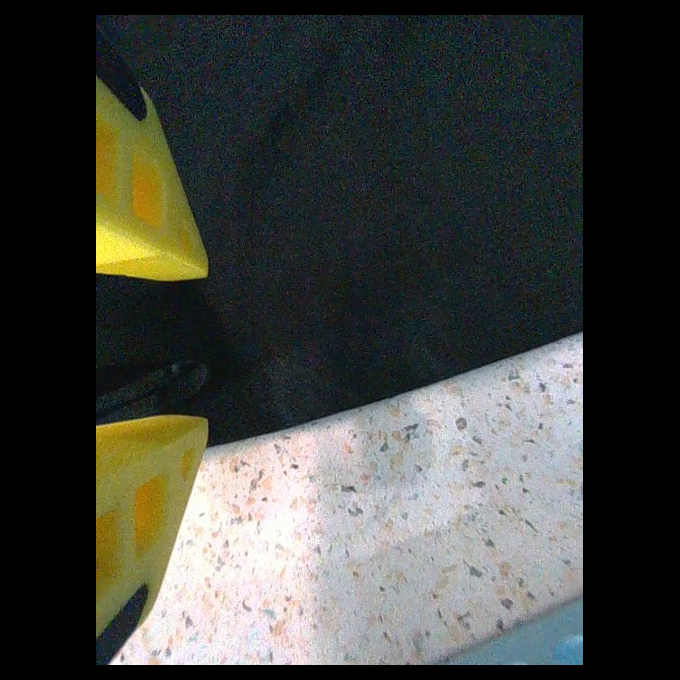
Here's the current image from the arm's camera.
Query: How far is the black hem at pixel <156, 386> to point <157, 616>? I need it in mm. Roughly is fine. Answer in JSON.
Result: {"answer_mm": 70}
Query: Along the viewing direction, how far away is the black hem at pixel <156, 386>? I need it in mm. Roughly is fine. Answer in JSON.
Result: {"answer_mm": 133}
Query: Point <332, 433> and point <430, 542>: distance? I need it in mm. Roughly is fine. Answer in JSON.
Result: {"answer_mm": 42}
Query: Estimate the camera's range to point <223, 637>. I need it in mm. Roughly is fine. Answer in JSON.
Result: {"answer_mm": 115}
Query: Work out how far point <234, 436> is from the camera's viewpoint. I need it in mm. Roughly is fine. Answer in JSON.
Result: {"answer_mm": 127}
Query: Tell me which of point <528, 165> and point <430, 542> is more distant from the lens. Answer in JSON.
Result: {"answer": "point <528, 165>"}
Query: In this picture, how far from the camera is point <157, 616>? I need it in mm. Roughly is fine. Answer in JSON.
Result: {"answer_mm": 118}
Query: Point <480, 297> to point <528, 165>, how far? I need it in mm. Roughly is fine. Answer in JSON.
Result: {"answer_mm": 51}
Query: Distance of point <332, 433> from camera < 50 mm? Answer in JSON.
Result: {"answer": false}
